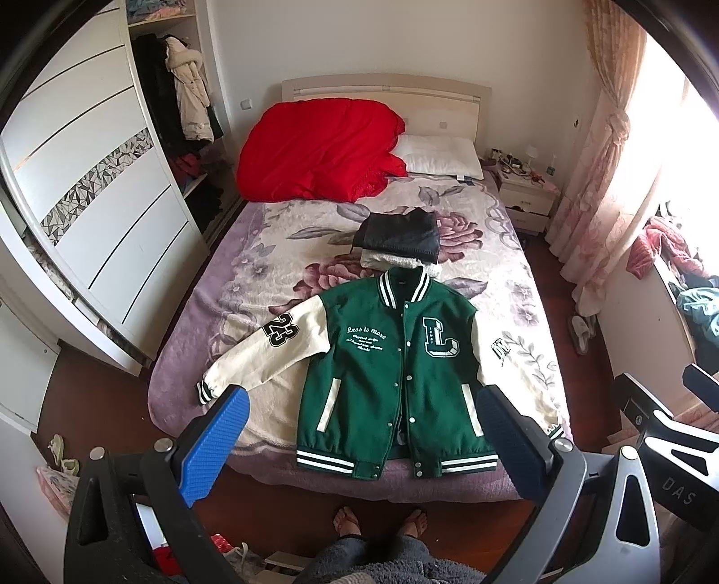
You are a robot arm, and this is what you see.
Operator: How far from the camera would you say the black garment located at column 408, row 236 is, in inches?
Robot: Approximately 45 in
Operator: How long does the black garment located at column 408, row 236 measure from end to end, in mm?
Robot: Approximately 347 mm
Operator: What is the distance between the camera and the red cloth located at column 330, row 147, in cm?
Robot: Approximately 155 cm
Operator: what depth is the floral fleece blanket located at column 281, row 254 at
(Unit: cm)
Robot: Approximately 135 cm
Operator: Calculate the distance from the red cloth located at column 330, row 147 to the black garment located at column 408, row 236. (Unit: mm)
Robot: Approximately 891 mm
